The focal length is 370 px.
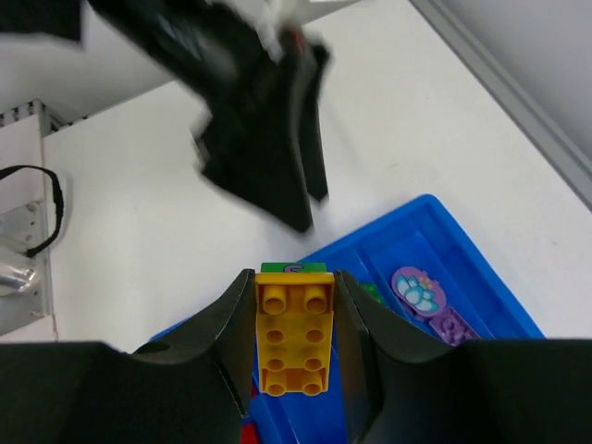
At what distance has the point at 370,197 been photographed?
49.3 centimetres

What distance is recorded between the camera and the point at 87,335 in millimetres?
480

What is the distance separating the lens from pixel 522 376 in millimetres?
32

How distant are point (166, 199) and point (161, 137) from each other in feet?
0.402

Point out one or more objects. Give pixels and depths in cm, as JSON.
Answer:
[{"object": "yellow lego", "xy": [294, 338], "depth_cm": 14.8}]

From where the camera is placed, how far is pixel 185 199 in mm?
541

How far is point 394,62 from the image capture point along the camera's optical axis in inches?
22.95

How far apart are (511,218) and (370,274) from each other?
0.621 ft

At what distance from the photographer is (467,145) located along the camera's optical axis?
50.0 centimetres

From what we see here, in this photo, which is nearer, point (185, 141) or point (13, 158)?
point (185, 141)

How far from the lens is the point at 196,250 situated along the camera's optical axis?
0.504 meters

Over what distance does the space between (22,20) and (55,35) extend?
15 mm

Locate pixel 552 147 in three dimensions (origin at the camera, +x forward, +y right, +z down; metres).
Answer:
(0.476, 0.330, -0.104)

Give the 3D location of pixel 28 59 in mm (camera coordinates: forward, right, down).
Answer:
(630, -481, -292)

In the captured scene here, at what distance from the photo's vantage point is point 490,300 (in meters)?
0.363

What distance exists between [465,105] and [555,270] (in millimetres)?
258

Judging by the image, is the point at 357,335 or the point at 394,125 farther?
the point at 394,125

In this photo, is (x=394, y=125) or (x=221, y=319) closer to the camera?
(x=221, y=319)
